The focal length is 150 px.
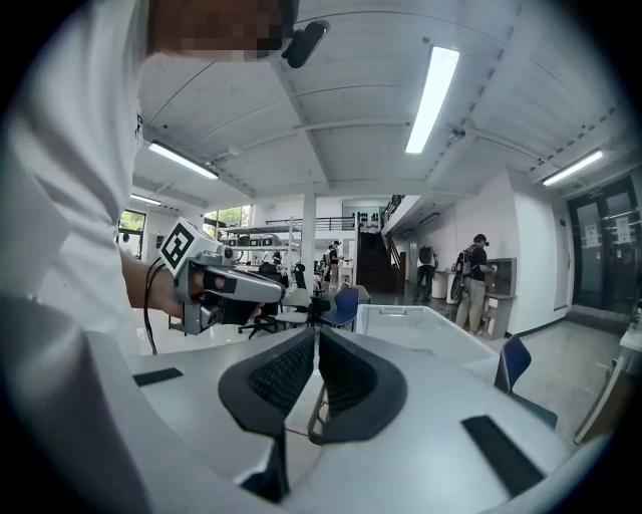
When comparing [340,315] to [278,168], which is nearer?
[340,315]

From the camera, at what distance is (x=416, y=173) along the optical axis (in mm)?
2417

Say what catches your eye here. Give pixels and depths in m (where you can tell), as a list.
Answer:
- container (416, 324): 0.792 m
- hall (472, 270)

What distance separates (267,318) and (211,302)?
245.1cm

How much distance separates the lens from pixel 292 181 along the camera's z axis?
3020 mm

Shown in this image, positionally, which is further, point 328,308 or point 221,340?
point 328,308

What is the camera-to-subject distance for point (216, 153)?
1.866 metres

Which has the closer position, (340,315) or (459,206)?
(340,315)

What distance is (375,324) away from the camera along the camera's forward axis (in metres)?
0.864

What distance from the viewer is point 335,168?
255.2 centimetres

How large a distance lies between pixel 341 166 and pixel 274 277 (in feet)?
7.482

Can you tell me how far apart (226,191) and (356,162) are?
10.213ft

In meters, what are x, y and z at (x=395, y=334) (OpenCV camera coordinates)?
(0.456, 0.505, 0.826)

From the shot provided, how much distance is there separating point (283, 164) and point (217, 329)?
3.059 m

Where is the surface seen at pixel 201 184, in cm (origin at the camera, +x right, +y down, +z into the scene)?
(-276.5, -158.4, 273.5)

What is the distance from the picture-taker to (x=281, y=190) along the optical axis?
3.256 metres

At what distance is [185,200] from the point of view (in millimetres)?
3124

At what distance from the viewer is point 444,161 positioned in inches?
68.99
